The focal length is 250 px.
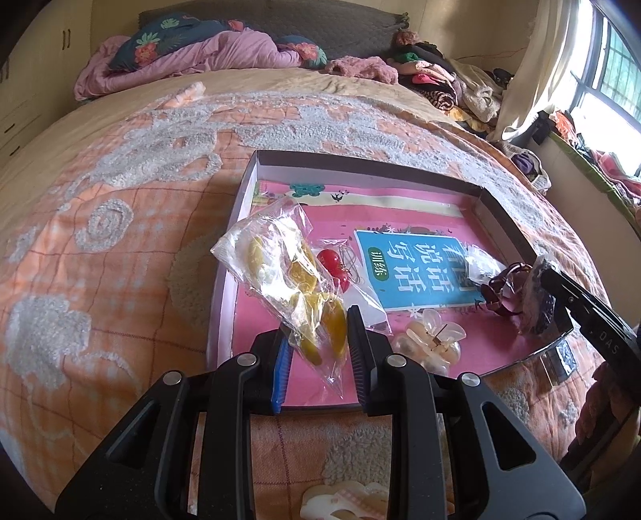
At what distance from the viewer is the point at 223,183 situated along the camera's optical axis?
0.795 ft

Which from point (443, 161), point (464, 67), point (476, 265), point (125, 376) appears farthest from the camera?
point (464, 67)

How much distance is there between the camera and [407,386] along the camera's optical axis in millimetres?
60

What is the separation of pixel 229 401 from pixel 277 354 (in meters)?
0.026

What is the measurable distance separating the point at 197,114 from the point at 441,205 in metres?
0.466

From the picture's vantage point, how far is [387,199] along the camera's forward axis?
26.5cm

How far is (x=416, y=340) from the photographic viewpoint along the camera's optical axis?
130mm

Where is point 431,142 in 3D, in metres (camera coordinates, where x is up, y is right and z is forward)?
(0.259, 0.254, 0.480)

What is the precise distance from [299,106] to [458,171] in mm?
363

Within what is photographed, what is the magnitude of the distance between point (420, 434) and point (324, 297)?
7.4 centimetres

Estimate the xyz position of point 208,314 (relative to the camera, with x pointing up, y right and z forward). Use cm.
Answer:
(-3.8, -7.3, 14.8)

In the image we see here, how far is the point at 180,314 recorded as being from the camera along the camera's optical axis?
0.143m

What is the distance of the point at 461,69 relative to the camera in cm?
119.0

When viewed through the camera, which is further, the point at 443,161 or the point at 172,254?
the point at 443,161

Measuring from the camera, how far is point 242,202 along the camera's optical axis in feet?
0.603

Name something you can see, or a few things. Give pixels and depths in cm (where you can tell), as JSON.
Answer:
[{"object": "cream hair clip", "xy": [345, 500]}, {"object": "small clear packet", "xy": [479, 261]}, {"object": "pale flower hair clip", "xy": [433, 340], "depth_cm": 12.8}, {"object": "shallow box", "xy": [361, 169], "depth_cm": 25.7}]

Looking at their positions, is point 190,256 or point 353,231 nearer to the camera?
point 190,256

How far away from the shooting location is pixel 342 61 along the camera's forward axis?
1049mm
